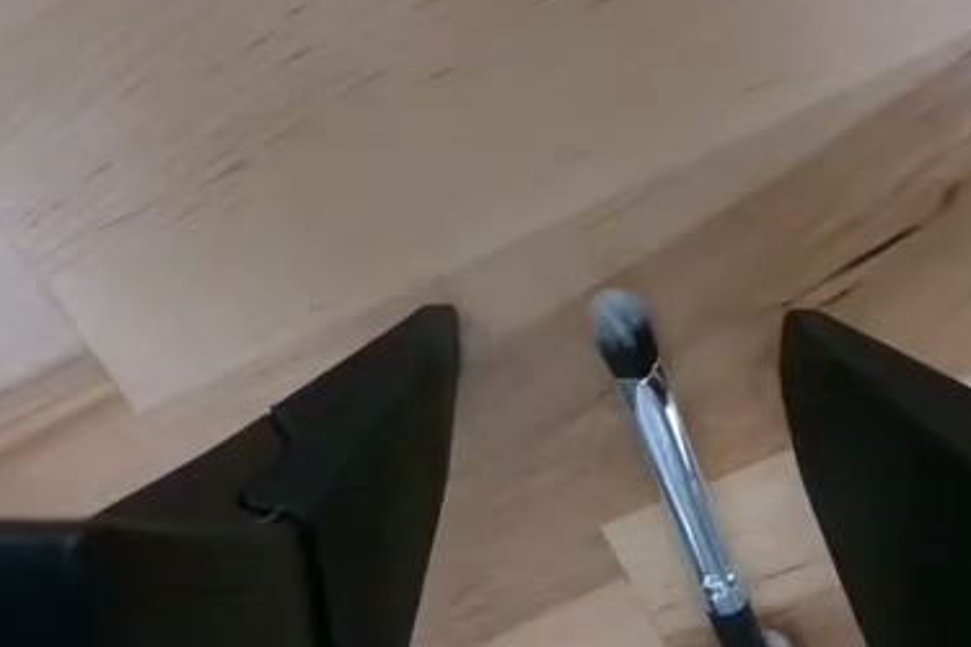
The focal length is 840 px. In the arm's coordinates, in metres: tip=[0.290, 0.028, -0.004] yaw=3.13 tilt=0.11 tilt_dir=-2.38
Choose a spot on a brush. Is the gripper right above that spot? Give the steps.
Brush: pixel (622, 322)
Where the gripper would land: (616, 355)
Gap right in the image ≈ 0.000 m
Gap up in the image ≈ 0.008 m
Image right, in the arm's axes = (cos(yaw), sin(yaw)) = (cos(3.13), sin(3.13)) = (-1.000, 0.012)
Image up, in the arm's axes = (-sin(yaw), cos(yaw)) = (-0.012, -1.000)
Move = gap right · image right + gap up · image up = 0.000 · (-1.000, 0.012) + 0.008 · (-0.012, -1.000) = (0.000, -0.008) m
Goal = tip + move = (0.290, 0.028) + (0.000, -0.008) = (0.290, 0.020) m
Distance to move = √(0.000² + (-0.008)²) = 0.008 m
Lined up (within 0.02 m)? 0.008 < 0.02, so yes
